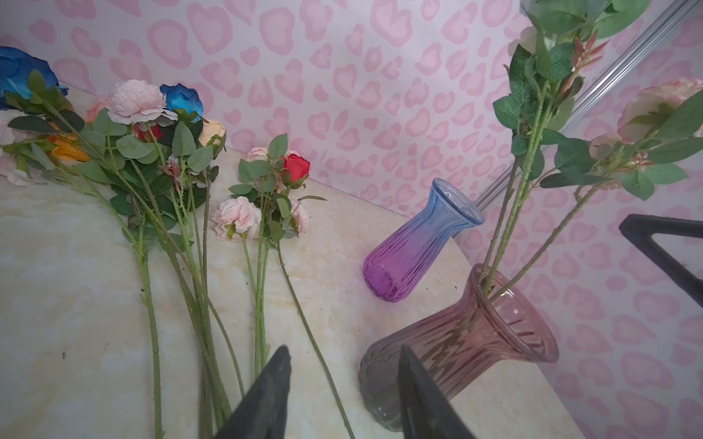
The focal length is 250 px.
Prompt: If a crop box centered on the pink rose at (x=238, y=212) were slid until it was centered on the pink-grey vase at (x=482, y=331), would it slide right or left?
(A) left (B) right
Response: B

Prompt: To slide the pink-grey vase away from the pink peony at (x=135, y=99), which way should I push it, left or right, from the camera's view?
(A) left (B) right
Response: B

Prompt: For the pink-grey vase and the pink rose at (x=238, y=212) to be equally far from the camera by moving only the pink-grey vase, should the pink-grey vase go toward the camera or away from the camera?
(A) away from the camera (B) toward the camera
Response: A

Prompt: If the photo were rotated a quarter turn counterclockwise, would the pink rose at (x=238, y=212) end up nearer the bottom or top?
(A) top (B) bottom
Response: B

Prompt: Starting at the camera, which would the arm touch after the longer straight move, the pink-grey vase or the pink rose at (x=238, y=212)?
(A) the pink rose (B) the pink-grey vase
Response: A

